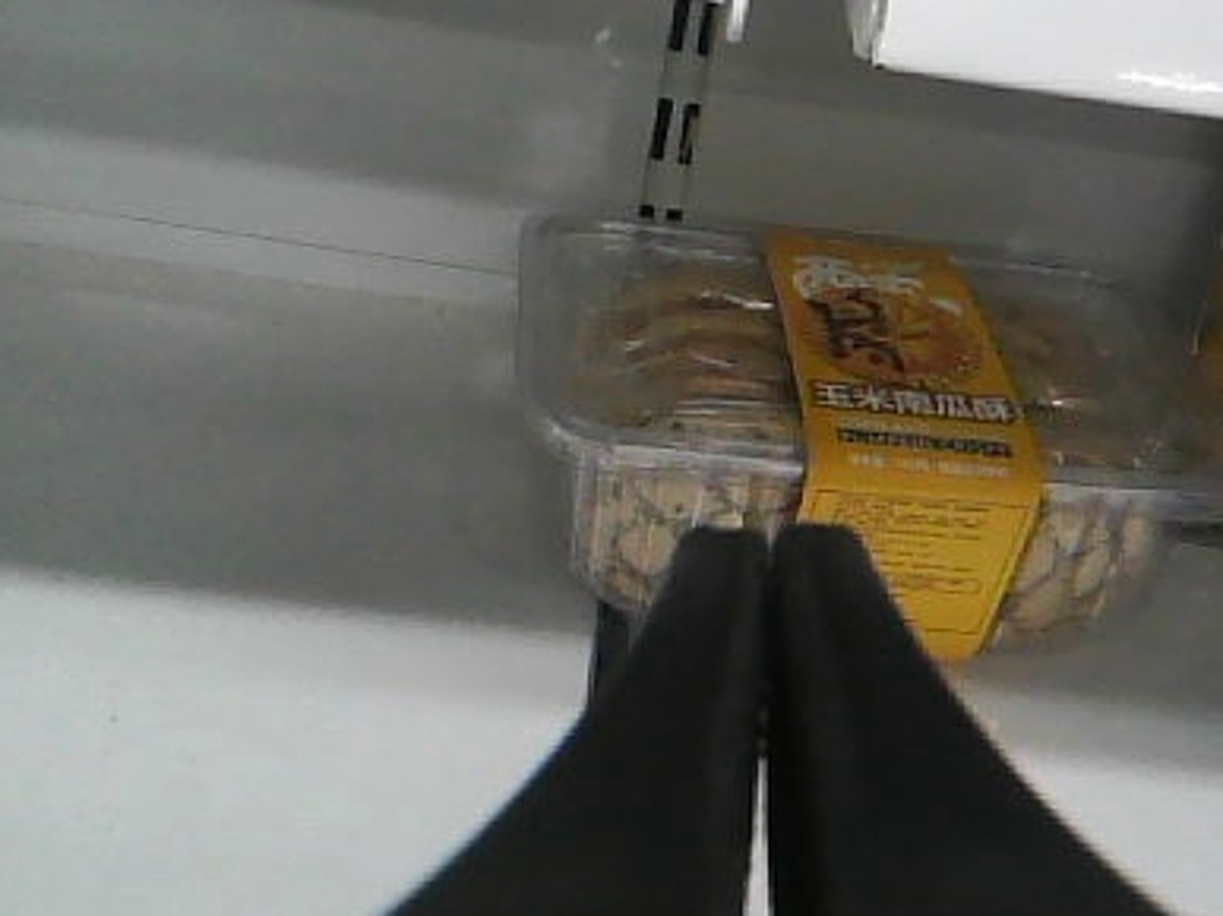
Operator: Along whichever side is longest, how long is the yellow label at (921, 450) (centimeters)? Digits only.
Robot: 15.2
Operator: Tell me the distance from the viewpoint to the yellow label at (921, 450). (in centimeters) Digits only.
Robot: 46.7
